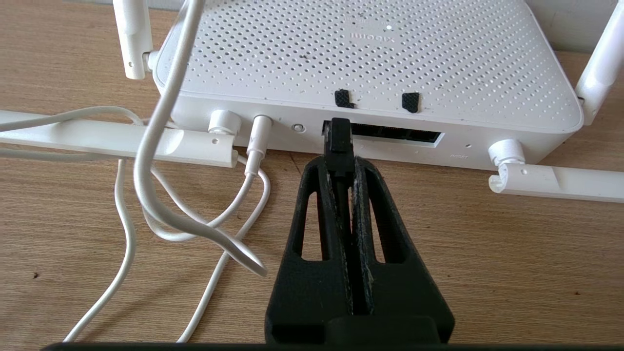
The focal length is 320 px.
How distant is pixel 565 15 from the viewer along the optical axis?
0.22m

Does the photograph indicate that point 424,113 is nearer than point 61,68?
Yes

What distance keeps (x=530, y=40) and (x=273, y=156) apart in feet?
0.50

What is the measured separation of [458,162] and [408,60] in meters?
0.06

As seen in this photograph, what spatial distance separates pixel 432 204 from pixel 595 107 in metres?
0.10

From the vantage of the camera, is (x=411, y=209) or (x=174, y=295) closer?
(x=174, y=295)

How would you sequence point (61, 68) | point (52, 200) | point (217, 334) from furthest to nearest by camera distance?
1. point (61, 68)
2. point (52, 200)
3. point (217, 334)

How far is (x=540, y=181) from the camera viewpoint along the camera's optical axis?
0.468 feet

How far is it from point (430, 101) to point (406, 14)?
0.06 m

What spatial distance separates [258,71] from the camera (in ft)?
0.49

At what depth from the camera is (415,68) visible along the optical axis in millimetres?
155

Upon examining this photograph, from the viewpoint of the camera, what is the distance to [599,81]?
0.16 metres

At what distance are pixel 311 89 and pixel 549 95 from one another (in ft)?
0.38

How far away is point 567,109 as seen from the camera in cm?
15.1

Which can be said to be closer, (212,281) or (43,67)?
(212,281)

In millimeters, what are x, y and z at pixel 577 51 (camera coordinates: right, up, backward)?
(197, 96, -232)

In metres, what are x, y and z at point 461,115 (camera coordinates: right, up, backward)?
(0.069, 0.030, -0.146)

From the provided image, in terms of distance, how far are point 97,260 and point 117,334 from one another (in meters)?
0.03

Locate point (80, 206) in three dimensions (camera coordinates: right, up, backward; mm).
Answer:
(-111, -13, -150)

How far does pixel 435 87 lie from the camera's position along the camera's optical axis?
0.497 feet

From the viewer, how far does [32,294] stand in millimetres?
130

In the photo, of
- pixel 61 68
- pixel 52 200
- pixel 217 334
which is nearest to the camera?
pixel 217 334

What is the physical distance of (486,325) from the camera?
0.441 ft
